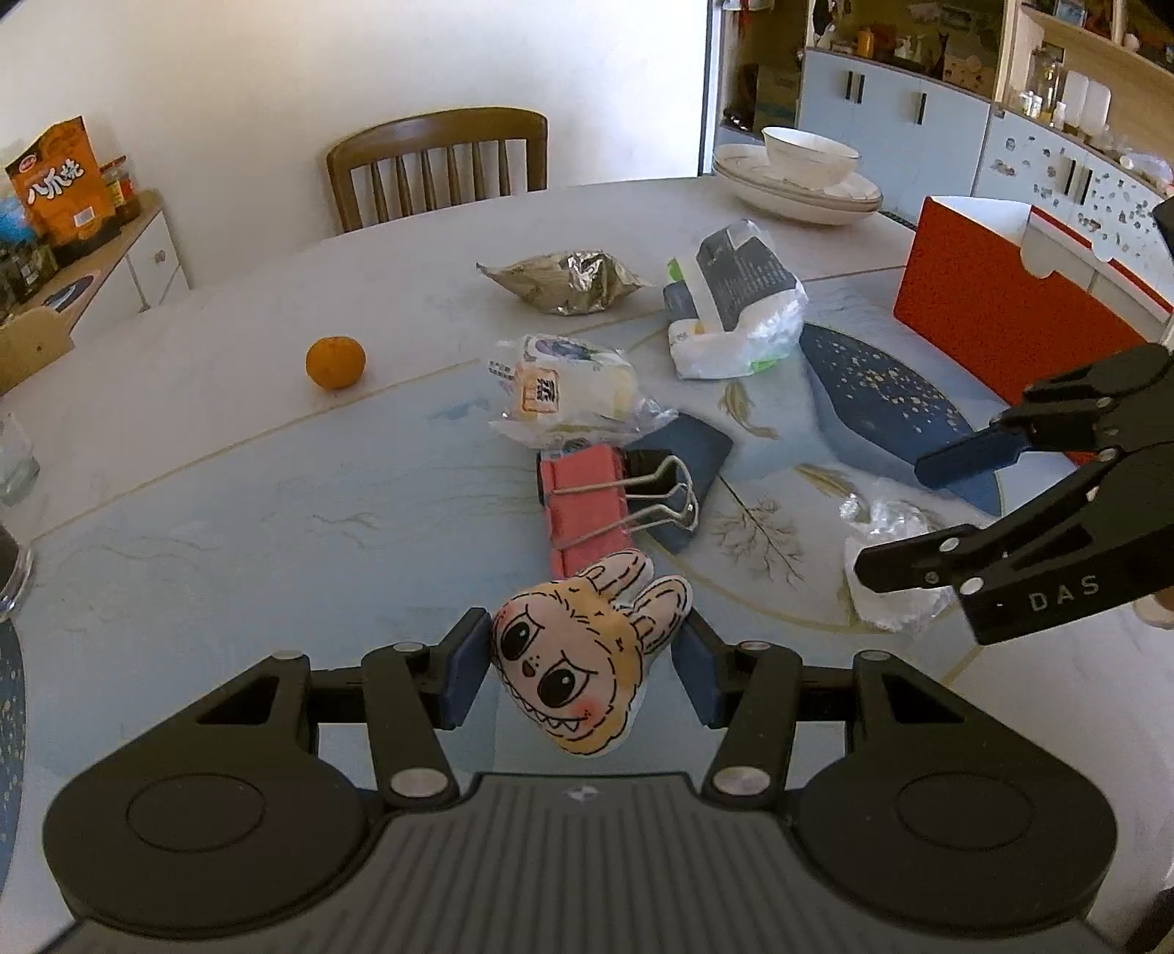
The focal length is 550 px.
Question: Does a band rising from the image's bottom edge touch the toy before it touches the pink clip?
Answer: Yes.

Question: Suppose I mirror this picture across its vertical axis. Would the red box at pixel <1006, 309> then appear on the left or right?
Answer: Left.

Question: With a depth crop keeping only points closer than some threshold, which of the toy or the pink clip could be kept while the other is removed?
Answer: The toy.

